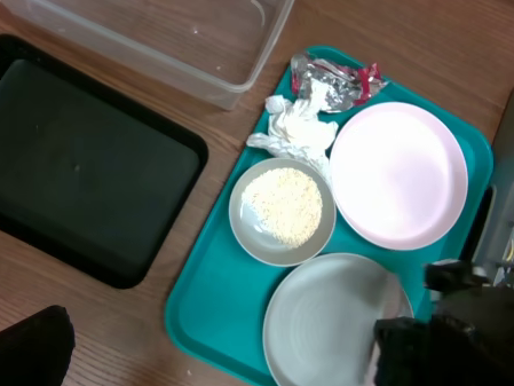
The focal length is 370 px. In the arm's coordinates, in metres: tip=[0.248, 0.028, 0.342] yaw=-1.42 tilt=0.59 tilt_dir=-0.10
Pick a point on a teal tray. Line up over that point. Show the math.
Teal tray: pixel (227, 284)
Going straight down, the gripper lands at: (199, 258)
Gap right in the image ≈ 0.033 m
Gap up in the image ≈ -0.030 m
Image right, in the arm's axes = (cos(yaw), sin(yaw)) = (cos(-1.42), sin(-1.42)) = (0.150, -0.989)
Image up, in the arm's axes = (-sin(yaw), cos(yaw)) = (0.989, 0.150)
Move = gap right · image right + gap up · image up = 0.033 · (0.150, -0.989) + (-0.030) · (0.989, 0.150) = (-0.025, -0.037) m
New position = tip + move = (0.248, 0.028) + (-0.025, -0.037) = (0.223, -0.009) m
Distance to move = √((-0.025)² + (-0.037)²) = 0.045 m
Lined up to begin with (within 0.02 m)? 0.045 ≥ 0.02, so no
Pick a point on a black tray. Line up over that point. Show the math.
Black tray: pixel (40, 152)
Going straight down, the gripper lands at: (199, 258)
Gap right in the image ≈ -0.185 m
Gap up in the image ≈ 0.120 m
Image right, in the arm's axes = (cos(yaw), sin(yaw)) = (cos(-1.42), sin(-1.42)) = (0.150, -0.989)
Image up, in the arm's axes = (-sin(yaw), cos(yaw)) = (0.989, 0.150)
Move = gap right · image right + gap up · image up = -0.185 · (0.150, -0.989) + 0.120 · (0.989, 0.150) = (0.091, 0.201) m
New position = tip + move = (0.248, 0.028) + (0.091, 0.201) = (0.339, 0.229) m
Distance to move = √(0.091² + 0.201²) = 0.221 m
Lined up to begin with (within 0.02 m)? 0.221 ≥ 0.02, so no
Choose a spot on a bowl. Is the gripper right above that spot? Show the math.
Bowl: pixel (265, 247)
Going straight down, the gripper lands at: (199, 258)
Gap right in the image ≈ 0.075 m
Gap up in the image ≈ 0.013 m
Image right, in the arm's axes = (cos(yaw), sin(yaw)) = (cos(-1.42), sin(-1.42)) = (0.150, -0.989)
Image up, in the arm's axes = (-sin(yaw), cos(yaw)) = (0.989, 0.150)
Move = gap right · image right + gap up · image up = 0.075 · (0.150, -0.989) + 0.013 · (0.989, 0.150) = (0.024, -0.072) m
New position = tip + move = (0.248, 0.028) + (0.024, -0.072) = (0.272, -0.044) m
Distance to move = √(0.024² + (-0.072)²) = 0.076 m
Lined up (within 0.02 m)? 0.076 ≥ 0.02, so no
